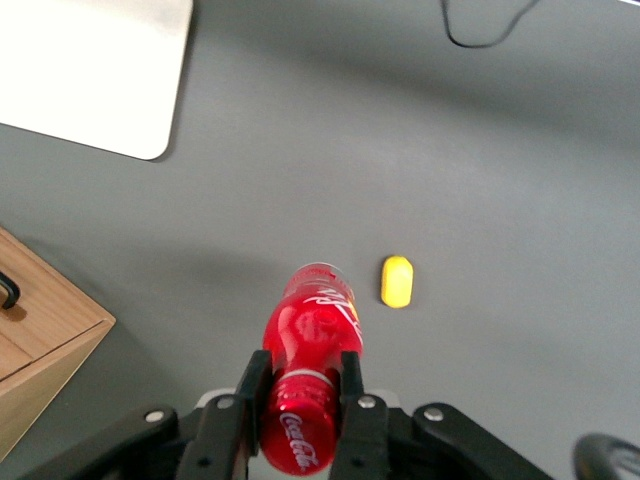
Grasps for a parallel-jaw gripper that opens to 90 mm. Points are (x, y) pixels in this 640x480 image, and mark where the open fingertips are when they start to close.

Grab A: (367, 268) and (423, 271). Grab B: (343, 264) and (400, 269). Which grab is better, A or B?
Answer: A

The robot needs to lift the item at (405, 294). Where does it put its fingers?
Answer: [[374, 278], [415, 280]]

